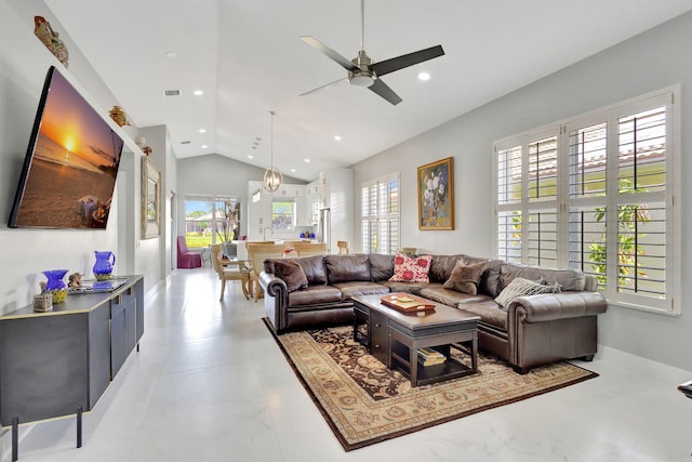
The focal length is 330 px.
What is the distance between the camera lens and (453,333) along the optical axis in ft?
9.14

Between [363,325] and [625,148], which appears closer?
[625,148]

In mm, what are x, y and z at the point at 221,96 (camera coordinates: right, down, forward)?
(-2362, -2536, 6242)

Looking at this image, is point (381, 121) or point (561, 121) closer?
point (561, 121)

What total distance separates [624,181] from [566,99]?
1142mm

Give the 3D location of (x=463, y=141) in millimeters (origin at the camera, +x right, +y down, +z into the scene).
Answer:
(1819, -1391, 5117)

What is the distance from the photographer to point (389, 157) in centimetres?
716

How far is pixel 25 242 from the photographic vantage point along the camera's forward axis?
2.20 meters

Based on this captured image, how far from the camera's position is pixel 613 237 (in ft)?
10.4

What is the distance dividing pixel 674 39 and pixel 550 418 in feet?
10.7

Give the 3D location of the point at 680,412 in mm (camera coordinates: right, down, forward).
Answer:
(2331, 1265, 2299)

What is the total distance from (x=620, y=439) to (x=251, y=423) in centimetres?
229

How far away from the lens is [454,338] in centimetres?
279

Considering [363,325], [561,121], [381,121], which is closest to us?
[561,121]

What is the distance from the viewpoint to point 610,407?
2359 millimetres

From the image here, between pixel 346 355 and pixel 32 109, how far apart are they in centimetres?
319

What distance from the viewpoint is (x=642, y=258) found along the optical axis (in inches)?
118

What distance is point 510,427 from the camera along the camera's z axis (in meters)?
2.11

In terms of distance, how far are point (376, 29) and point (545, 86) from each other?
209cm

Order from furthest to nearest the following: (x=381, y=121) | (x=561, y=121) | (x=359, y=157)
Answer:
1. (x=359, y=157)
2. (x=381, y=121)
3. (x=561, y=121)

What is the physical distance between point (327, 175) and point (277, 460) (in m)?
7.57

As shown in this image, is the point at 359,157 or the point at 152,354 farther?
the point at 359,157

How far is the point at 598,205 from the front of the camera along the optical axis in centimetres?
333
